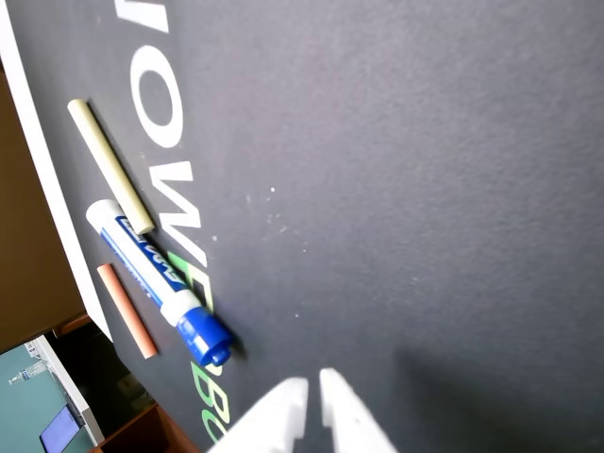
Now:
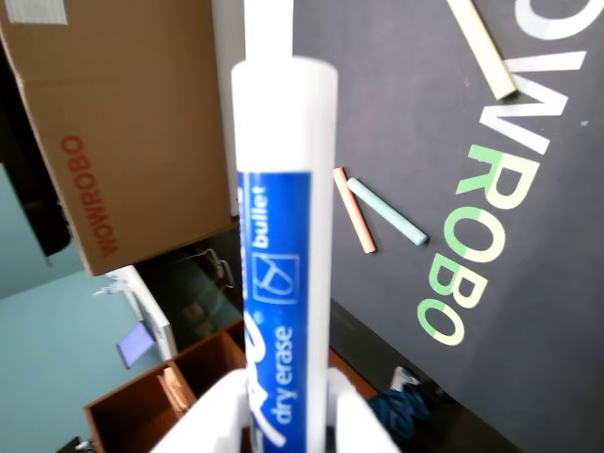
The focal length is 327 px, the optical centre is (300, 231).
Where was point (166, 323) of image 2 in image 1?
[86, 407]
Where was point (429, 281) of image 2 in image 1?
[198, 391]
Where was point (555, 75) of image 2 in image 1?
[182, 184]
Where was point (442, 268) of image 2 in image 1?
[199, 378]
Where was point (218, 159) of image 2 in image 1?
[48, 243]
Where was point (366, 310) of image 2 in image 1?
[176, 416]
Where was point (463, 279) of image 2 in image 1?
[214, 392]
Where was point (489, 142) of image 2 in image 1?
[175, 250]
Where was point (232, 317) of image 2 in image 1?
hidden
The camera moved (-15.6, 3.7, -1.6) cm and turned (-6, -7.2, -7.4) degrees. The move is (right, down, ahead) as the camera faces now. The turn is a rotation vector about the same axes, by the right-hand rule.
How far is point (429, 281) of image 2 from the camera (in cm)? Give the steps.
Same point in image 1: (198, 391)
Lens distortion: small
With the camera's turn undone = (198, 391) rotated by (6, 7.2, 7.4) degrees = (229, 336)
Disparity in x = 229 − 429 = -200 px
Pixels from centre = 229 − 300 = -71 px
Depth = (focal length × move right − pixels from centre × move ahead) / disparity = (327 × (-15.6) − (-71) × (-1.6)) / (-200) = (-5101.2 − 113.6) / (-200) = -5214.8 / (-200) = 26.1 cm
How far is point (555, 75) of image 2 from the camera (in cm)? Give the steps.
Same point in image 1: (182, 184)
Lens distortion: small
With the camera's turn undone = (182, 184) rotated by (6, 7.2, 7.4) degrees = (234, 139)
Disparity in x = 234 − 555 = -321 px
Pixels from centre = 234 − 300 = -66 px
Depth = (focal length × move right − pixels from centre × move ahead) / disparity = (327 × (-15.6) − (-66) × (-1.6)) / (-321) = (-5101.2 − 105.6) / (-321) = -5206.8 / (-321) = 16.2 cm
